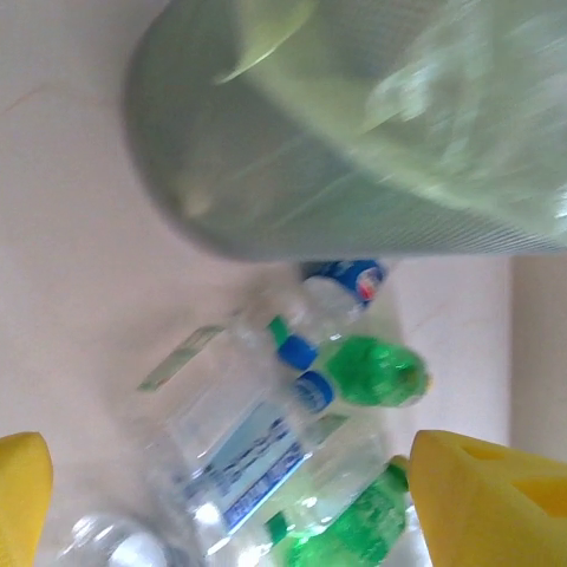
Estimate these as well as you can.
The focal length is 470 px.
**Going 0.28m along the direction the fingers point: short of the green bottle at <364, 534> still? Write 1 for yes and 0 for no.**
0

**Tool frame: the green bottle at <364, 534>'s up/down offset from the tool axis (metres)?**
down: 0.283m

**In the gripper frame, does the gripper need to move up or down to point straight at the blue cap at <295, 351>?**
down

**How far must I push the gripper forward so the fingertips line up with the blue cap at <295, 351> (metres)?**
approx. 0.247m

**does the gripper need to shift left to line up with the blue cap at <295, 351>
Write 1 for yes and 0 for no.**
0

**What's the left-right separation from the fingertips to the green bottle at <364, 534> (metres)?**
right: 0.116m

